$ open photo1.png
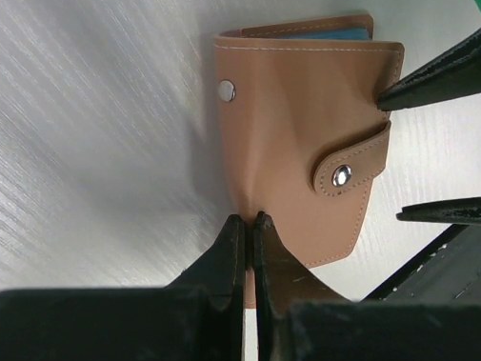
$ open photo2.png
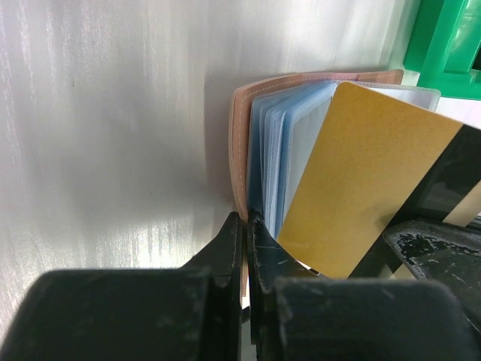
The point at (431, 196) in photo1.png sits 0.220 meters from the camera.
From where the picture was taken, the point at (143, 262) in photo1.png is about 0.148 meters away.
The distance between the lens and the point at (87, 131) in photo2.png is 0.094 meters.
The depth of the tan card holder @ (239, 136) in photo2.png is 0.114 meters.
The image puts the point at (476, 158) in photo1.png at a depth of 0.224 meters.
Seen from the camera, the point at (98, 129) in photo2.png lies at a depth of 0.096 meters.
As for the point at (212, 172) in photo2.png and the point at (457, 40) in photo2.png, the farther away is the point at (457, 40) in photo2.png.
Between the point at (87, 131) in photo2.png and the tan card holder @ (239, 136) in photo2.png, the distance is 0.053 meters.
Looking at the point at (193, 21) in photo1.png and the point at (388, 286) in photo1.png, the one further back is the point at (388, 286) in photo1.png.
